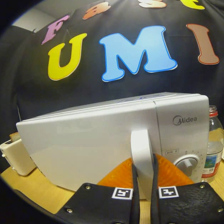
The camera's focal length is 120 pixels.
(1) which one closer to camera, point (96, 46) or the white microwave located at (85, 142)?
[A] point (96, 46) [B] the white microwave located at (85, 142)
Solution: [B]
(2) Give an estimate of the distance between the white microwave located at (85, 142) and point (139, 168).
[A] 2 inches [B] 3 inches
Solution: [B]
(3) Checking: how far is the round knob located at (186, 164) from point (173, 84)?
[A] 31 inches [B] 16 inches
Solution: [B]
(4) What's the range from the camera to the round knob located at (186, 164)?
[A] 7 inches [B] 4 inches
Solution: [B]
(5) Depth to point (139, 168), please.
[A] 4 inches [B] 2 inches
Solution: [A]
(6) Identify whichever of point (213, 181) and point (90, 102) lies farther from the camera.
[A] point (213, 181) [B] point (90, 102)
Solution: [B]
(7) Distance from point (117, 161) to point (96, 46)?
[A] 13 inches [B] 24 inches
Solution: [B]
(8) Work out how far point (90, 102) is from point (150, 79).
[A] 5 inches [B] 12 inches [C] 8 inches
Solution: [B]
